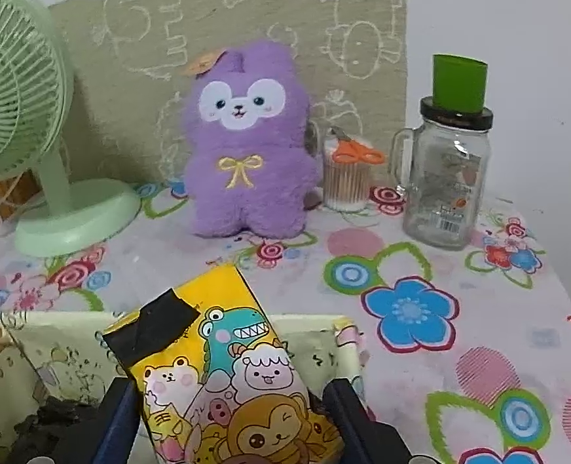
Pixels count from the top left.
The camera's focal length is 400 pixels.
The yellow cartoon tissue pack at x=234, y=381 is how far from pixel x=437, y=331 in cm? No need to be exact. Answer in a sentence.
The distance separating pixel x=437, y=331 and the yellow cartoon tissue pack at x=234, y=381 is roughly 24 cm.

Which is at less depth: the yellow cartoon tissue pack at x=234, y=381 or pixel x=412, y=353? Answer in a sentence.
The nearer to the camera, of the yellow cartoon tissue pack at x=234, y=381 and pixel x=412, y=353, is the yellow cartoon tissue pack at x=234, y=381.

hey which is further back, pixel x=0, y=334 or pixel x=401, y=182
Answer in a sentence.
In this photo, of pixel x=0, y=334 and pixel x=401, y=182, the more distant one is pixel x=401, y=182.

